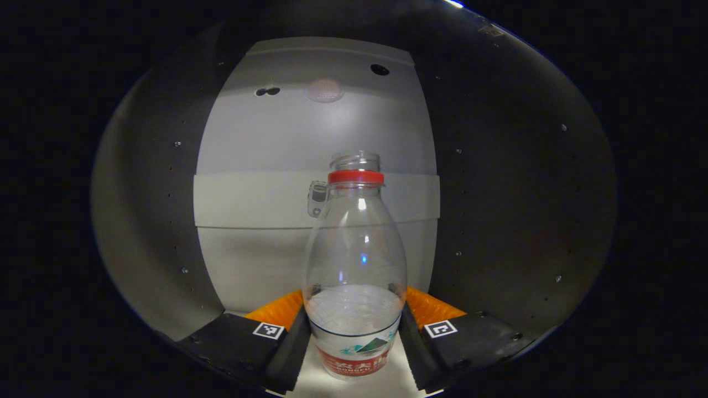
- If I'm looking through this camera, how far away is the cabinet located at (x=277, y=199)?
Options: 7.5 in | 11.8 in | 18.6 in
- 7.5 in
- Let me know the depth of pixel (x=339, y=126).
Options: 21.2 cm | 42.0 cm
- 21.2 cm
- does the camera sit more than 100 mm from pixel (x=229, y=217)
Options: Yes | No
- Yes
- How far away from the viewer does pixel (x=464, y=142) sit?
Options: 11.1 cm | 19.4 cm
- 19.4 cm
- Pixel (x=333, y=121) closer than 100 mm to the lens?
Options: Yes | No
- No
